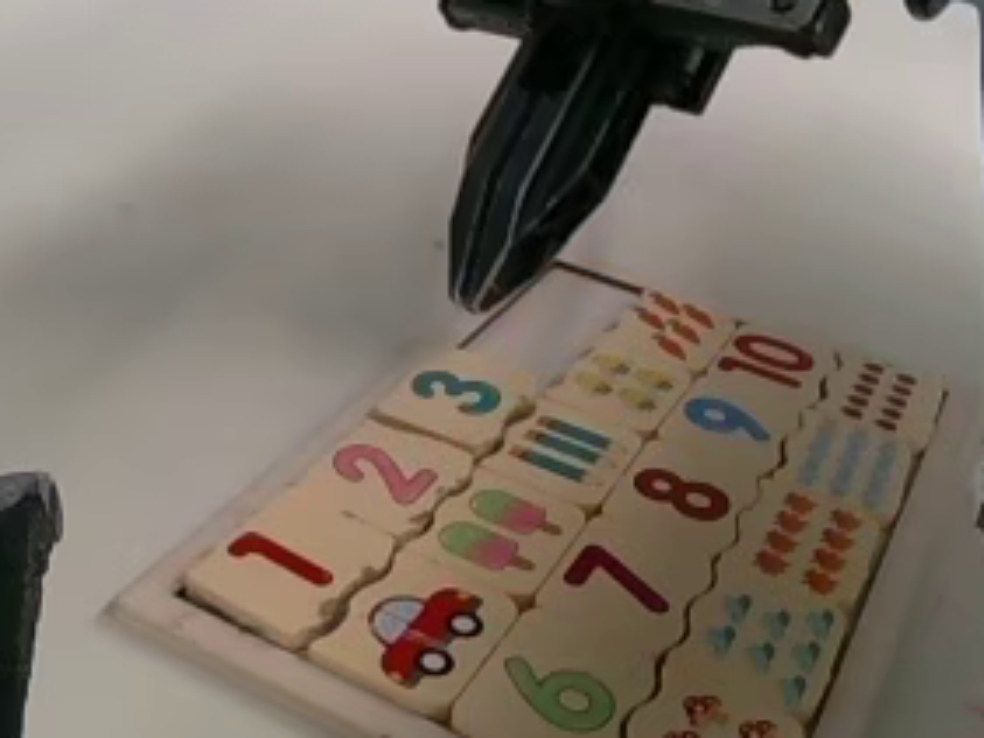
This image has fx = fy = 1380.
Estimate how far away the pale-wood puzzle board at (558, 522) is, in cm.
28.7
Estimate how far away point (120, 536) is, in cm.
26.9
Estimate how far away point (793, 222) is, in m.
0.446
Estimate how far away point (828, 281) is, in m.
0.412
